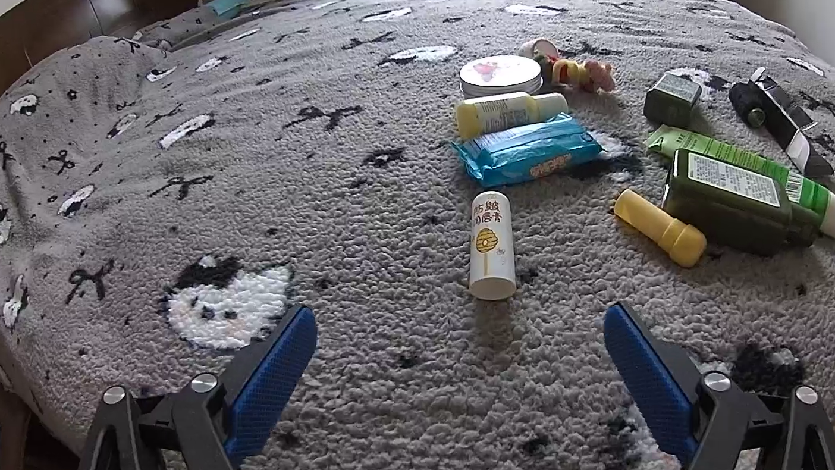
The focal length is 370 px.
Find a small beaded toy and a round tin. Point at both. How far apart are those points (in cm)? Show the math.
Small beaded toy: at (574, 71), depth ≈ 29.5 cm
Round tin: at (499, 74), depth ≈ 28.3 cm
Offset in the image plane ≈ 6.8 cm
Depth offset = 29.5 - 28.3 = 1.2 cm
Total distance = √(offset in the image plane² + depth offset²) = √(6.8² + 1.2²) = 6.9 cm
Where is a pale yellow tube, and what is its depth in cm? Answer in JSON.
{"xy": [508, 110], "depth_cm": 24.5}
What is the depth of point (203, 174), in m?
0.27
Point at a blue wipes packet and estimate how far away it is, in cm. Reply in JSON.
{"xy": [527, 152], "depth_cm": 21.4}
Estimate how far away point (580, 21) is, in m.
0.47
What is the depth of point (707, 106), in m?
0.28
